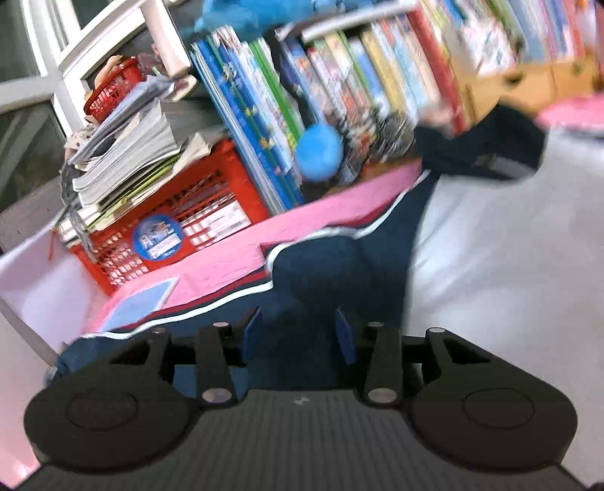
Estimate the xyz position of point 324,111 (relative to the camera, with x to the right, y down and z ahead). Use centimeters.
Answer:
(3.8, -21.8, 42.7)

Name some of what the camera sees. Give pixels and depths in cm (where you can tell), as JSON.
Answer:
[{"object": "navy garment", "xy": [340, 264]}, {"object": "blue plush", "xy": [319, 151], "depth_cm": 44.0}, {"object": "red crate", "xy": [181, 219], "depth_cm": 39.6}]

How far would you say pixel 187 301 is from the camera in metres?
0.311

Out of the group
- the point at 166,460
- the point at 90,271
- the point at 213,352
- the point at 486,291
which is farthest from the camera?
the point at 90,271

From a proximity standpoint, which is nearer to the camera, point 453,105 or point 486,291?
point 486,291

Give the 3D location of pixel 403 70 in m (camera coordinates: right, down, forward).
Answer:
(0.180, -0.306, 0.406)

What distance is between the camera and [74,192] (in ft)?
0.976

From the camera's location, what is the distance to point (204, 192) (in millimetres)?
391

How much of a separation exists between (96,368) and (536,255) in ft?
0.929

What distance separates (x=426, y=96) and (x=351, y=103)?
0.460 feet

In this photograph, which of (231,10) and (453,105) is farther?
(453,105)

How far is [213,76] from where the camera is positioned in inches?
13.78

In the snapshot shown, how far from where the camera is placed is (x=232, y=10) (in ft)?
1.020

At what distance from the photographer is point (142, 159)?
0.303 metres

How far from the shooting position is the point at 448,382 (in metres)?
0.059

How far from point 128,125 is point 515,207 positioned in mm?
477

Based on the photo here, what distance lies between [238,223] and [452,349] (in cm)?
38.1

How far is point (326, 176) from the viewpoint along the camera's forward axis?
1.492 feet
